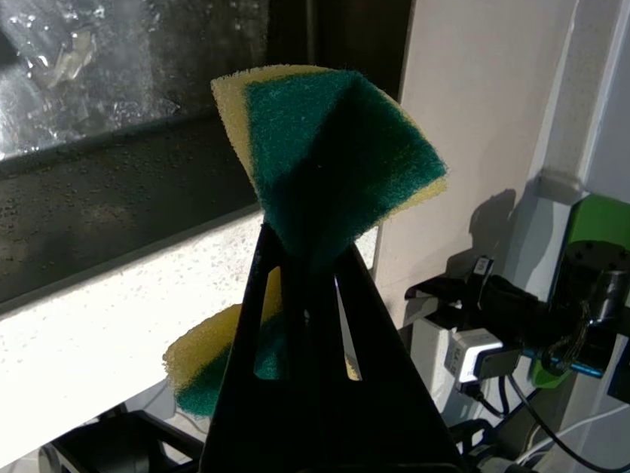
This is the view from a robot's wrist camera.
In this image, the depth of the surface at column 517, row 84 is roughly 52 cm.
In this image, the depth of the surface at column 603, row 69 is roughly 55 cm.
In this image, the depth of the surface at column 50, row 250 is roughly 30 cm.
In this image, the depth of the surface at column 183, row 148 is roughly 45 cm.
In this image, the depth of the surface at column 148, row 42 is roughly 45 cm.
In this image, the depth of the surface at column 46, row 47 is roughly 40 cm.
